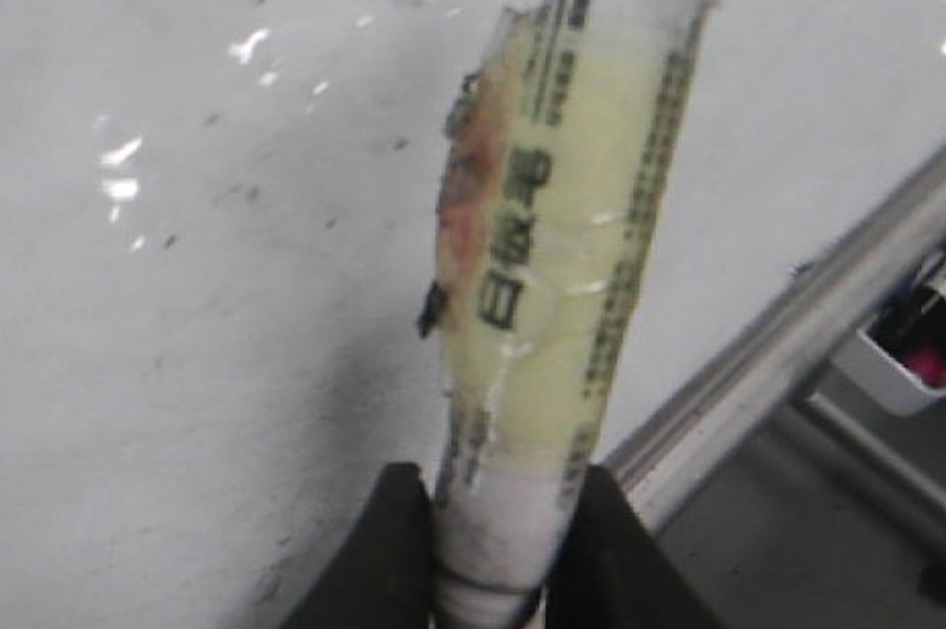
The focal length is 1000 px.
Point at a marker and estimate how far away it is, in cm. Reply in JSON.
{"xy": [571, 111], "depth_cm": 9.7}
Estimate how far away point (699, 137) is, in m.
0.208
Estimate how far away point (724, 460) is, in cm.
21.3
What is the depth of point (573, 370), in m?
0.102
